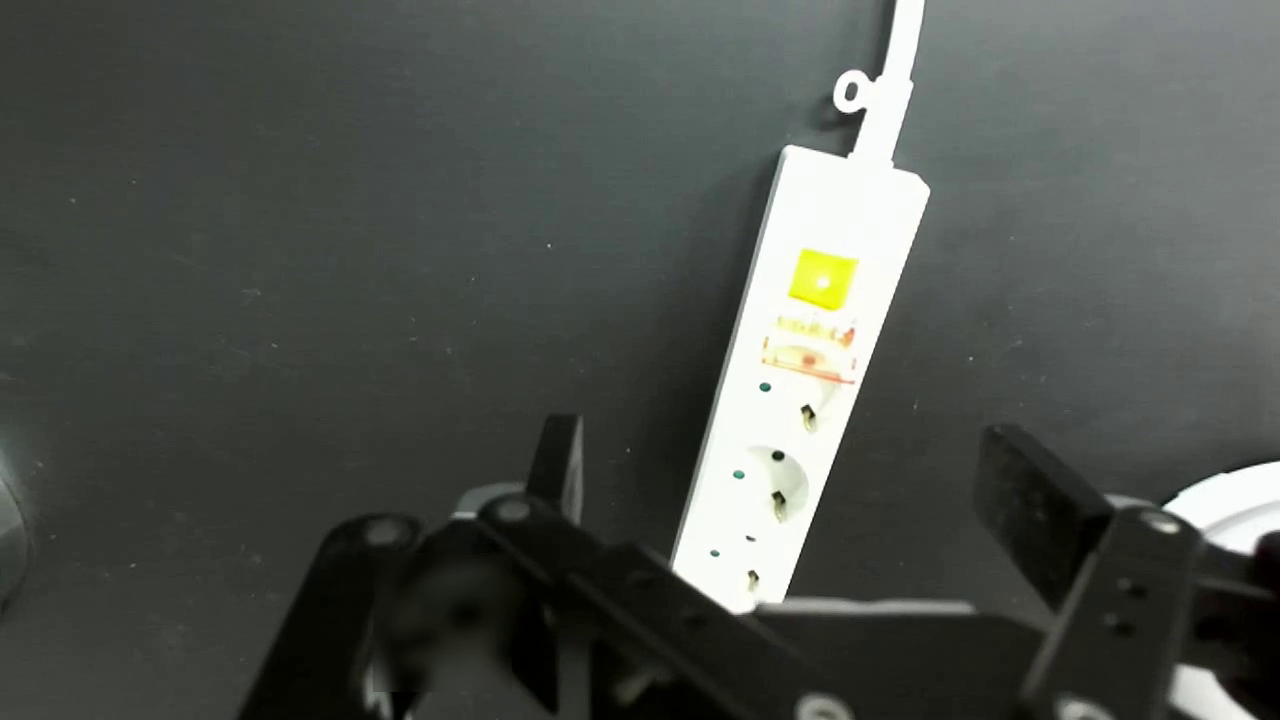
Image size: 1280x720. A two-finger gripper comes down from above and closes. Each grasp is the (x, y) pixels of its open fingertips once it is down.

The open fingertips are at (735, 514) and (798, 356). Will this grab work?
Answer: No

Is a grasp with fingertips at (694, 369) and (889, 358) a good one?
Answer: Yes

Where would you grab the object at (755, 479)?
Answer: [[708, 331], [879, 371]]

